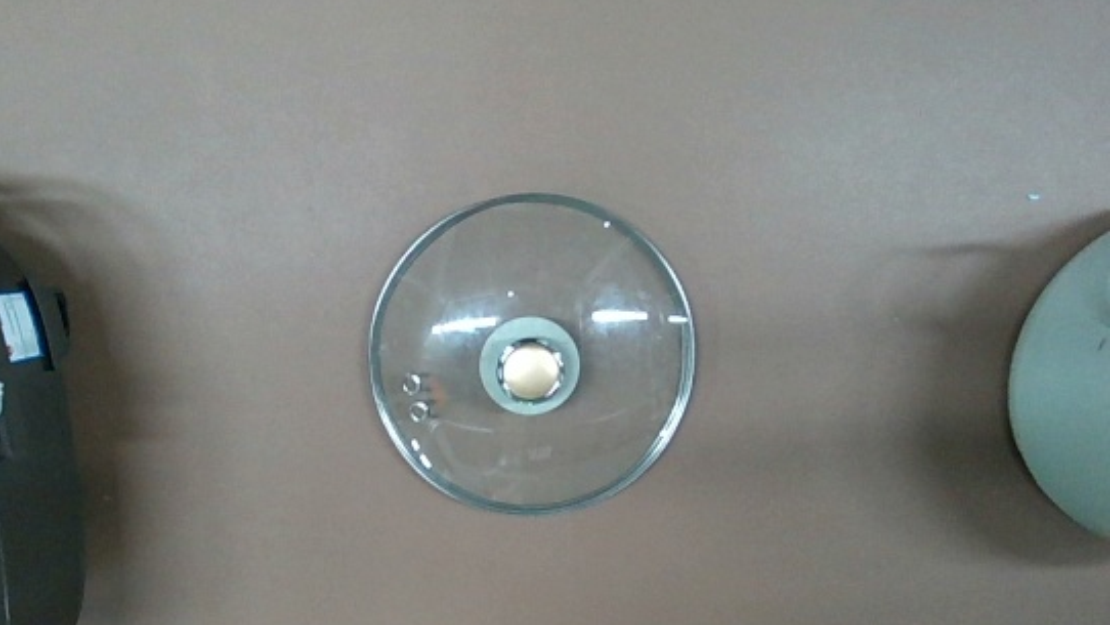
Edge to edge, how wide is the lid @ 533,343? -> 9.5 in
